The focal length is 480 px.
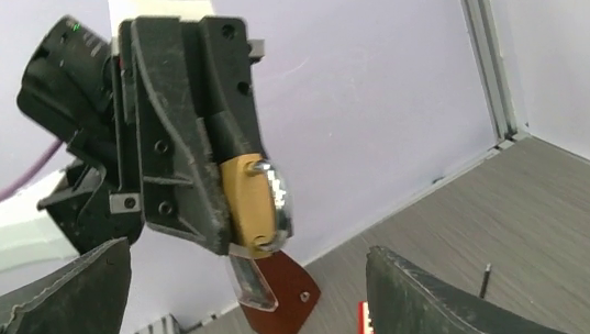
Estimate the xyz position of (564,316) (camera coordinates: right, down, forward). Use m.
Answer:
(0.317, 0.178, 0.578)

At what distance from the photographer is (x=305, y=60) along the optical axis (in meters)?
0.776

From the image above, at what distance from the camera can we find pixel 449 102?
891mm

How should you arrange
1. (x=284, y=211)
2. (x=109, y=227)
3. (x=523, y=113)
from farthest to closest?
(x=523, y=113), (x=109, y=227), (x=284, y=211)

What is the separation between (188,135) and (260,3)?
22.61 inches

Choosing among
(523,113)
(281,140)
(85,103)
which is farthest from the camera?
(523,113)

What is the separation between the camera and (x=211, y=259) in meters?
0.864

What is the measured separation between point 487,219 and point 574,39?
275mm

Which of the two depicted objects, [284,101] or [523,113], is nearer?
[284,101]

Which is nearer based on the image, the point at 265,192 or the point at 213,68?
the point at 265,192

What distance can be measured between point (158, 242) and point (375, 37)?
50.3cm

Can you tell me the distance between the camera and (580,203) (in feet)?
2.321

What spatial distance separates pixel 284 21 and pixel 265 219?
2.054ft

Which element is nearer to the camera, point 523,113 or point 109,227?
point 109,227

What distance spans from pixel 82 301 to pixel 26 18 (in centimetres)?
65.2

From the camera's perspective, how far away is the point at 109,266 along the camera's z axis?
0.410 feet

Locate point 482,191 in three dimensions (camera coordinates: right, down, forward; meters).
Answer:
(0.307, 0.042, 0.809)

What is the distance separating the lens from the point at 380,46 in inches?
31.78

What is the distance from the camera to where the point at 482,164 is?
0.864 metres

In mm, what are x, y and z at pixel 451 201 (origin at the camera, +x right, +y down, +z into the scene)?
(260, 59, 821)

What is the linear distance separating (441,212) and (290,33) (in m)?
0.381

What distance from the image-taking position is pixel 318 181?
86.8cm

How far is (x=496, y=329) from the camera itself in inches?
3.19
